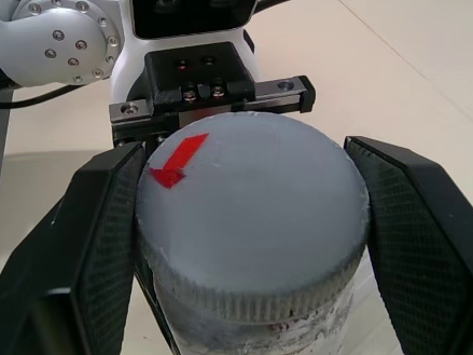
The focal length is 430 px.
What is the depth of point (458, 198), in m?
0.07
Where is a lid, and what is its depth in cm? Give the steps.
Pixel: (249, 198)
Endpoints: (137, 217), (367, 217)
Size in pixels = 367 - 137 = 230 px
Actual size ≈ 4.5 cm
Depth = focal length · actual size / size in pixels = 430 · 4.5 / 230 = 8.4 cm
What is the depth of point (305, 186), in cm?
8.6
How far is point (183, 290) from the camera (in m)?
0.07
